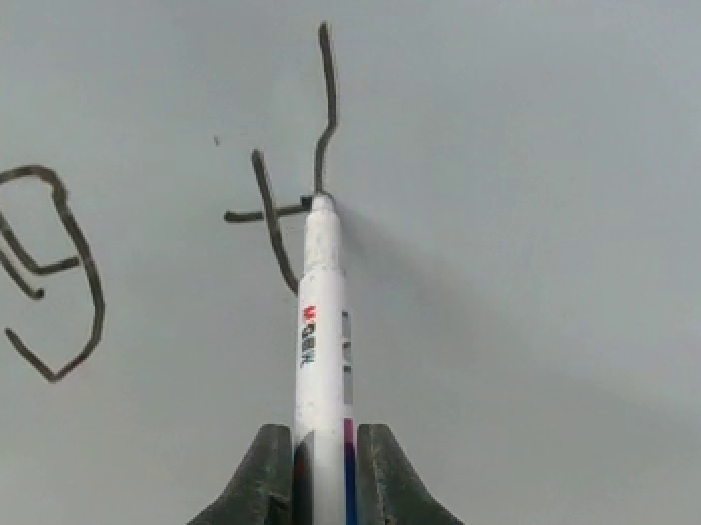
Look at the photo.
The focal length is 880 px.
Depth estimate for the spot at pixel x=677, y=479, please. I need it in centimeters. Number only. 26.9
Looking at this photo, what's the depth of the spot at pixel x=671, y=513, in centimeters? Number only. 27.9
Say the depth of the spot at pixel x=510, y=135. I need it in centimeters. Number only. 19.7
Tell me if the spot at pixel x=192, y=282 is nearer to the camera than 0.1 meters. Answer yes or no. no
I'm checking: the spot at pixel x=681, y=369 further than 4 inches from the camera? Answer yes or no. yes
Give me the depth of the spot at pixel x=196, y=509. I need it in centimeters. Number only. 25.6
